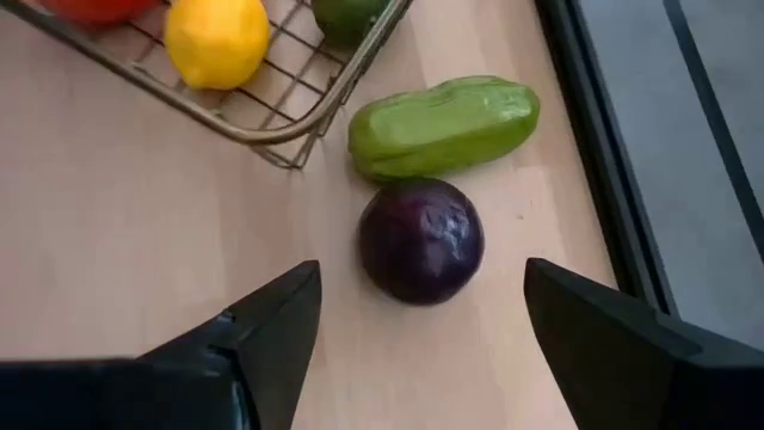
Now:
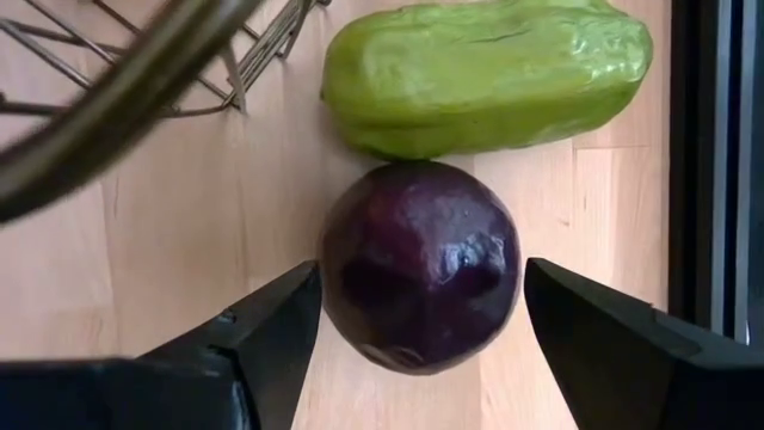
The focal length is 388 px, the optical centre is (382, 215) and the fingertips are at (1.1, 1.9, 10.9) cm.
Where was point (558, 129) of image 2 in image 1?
[493, 150]
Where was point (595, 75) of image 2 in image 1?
[502, 116]
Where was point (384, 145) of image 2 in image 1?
[387, 169]
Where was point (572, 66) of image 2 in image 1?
[487, 112]
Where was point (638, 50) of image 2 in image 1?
[524, 100]
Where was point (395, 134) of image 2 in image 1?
[393, 161]
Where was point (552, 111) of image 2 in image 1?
[483, 139]
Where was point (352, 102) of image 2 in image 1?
[367, 146]
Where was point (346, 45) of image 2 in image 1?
[359, 119]
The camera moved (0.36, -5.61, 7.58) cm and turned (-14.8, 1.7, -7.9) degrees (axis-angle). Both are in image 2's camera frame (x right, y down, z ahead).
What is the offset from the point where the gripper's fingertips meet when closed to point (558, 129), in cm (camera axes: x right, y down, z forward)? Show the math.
Same point in image 1: (493, 150)
Lens distortion: small
Without the rotation = (493, 150) rotated by (14.8, -1.7, 7.9) degrees = (504, 58)
Shift in y = 58 - 129 = -71 px
Pixels from centre = 58 - 215 = -157 px
Depth = (focal length * move down - pixels from centre * move ahead) / shift = (388 * (-5.61) - (-157) * 7.58) / (-71) = (-2176.68 - (-1190.06)) / (-71) = -986.62 / (-71) = 13.9 cm
Right of the camera = (x - centre x) * depth / focal length = (558 - 382) * 13.9 / 388 = 6.3 cm
Down from the camera = (y - centre y) * depth / focal length = (129 - 215) * 13.9 / 388 = -3.1 cm
Offset = (right, down, depth) - fingertips = (6.3, -3.1, 13.9) - (1.1, 1.9, 10.9) = (5.2, -5.0, 3.0) cm
Is that point where the fingertips would close? no
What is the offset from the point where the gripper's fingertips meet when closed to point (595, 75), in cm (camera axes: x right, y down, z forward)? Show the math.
Same point in image 1: (502, 116)
Lens distortion: small
Without the rotation = (502, 116) rotated by (14.8, -1.7, 7.9) degrees = (522, 20)
Shift in x = 522 - 595 = -73 px
Pixels from centre = 522 - 382 = 140 px
Depth = (focal length * move right - pixels from centre * move ahead) / shift = (388 * 0.36 - 140 * 7.58) / (-73) = (139.68 - 1061.2) / (-73) = -921.52 / (-73) = 12.6 cm
Right of the camera = (x - centre x) * depth / focal length = (595 - 382) * 12.6 / 388 = 6.9 cm
Down from the camera = (y - centre y) * depth / focal length = (75 - 215) * 12.6 / 388 = -4.5 cm
Offset = (right, down, depth) - fingertips = (6.9, -4.5, 12.6) - (1.1, 1.9, 10.9) = (5.8, -6.4, 1.7) cm
Is that point where the fingertips would close? no
